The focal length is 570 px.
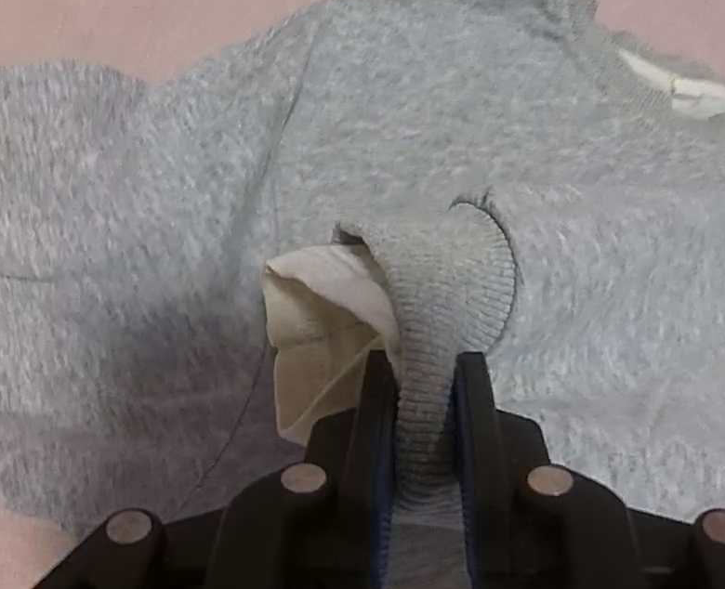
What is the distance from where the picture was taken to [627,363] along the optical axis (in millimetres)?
164

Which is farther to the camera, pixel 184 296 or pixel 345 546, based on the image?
pixel 184 296

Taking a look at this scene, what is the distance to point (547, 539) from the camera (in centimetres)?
7.2

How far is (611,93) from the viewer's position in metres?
0.215

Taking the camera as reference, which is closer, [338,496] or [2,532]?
[338,496]

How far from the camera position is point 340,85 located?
0.196 m

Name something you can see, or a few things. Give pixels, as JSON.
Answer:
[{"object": "small grey sweatshirt", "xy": [663, 252]}]

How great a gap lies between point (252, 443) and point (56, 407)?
59 millimetres

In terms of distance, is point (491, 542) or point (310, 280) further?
point (310, 280)

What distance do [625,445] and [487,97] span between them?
0.135 metres

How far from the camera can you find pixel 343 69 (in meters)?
0.199

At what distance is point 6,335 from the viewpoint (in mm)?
151

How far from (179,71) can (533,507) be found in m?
0.186

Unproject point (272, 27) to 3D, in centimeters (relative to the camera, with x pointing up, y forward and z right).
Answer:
(10.2, 20.2, -3.7)

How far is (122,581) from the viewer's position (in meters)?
0.062

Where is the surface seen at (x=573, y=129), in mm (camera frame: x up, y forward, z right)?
(64, 205, 82)

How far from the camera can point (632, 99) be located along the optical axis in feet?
0.705

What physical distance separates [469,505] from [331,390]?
55 mm
